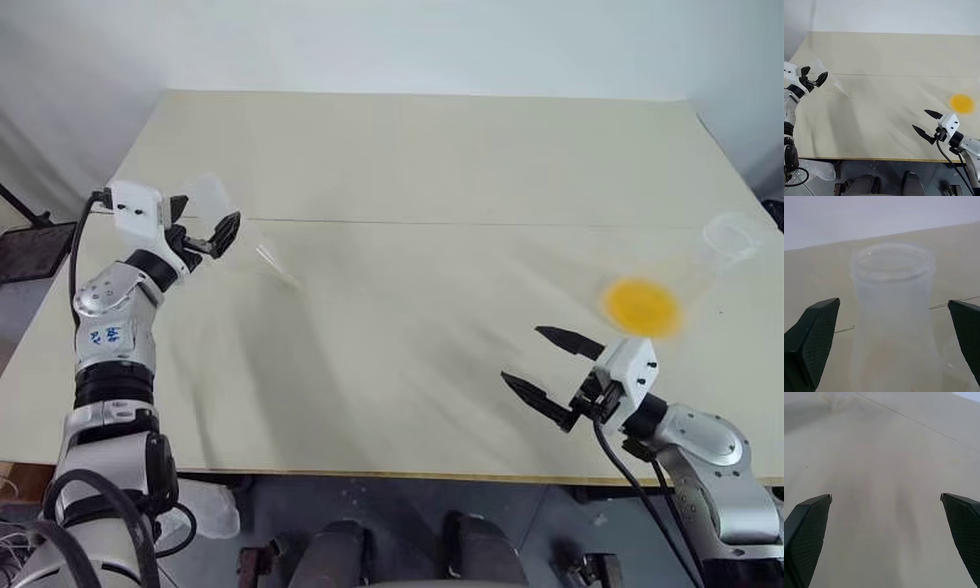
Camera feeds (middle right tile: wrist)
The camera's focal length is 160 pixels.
Q: What's the depth of the spot at pixel (x=979, y=358) in this frame? Use a full sentence.
A: The camera is separated from the spot at pixel (x=979, y=358) by 70 mm.
Q: Tell me the distance between the camera and the spot at pixel (x=975, y=366). Use a full sentence.
A: The z-distance from the camera to the spot at pixel (x=975, y=366) is 73 mm.
Q: How far is the spot at pixel (x=792, y=329) away from the spot at pixel (x=809, y=348)? Use a full sentence.
A: The spot at pixel (x=809, y=348) lies at a distance from the spot at pixel (x=792, y=329) of about 10 mm.
Q: Distance of the spot at pixel (x=820, y=341) from the lens? Use a full sentence.
A: The distance from the camera to the spot at pixel (x=820, y=341) is 70 mm.
Q: How far would I have to move to get from the spot at pixel (x=817, y=306) to the spot at pixel (x=975, y=366) in a straight line? Use a full sentence.
A: The Euclidean distance from the spot at pixel (x=817, y=306) to the spot at pixel (x=975, y=366) measures 79 mm.
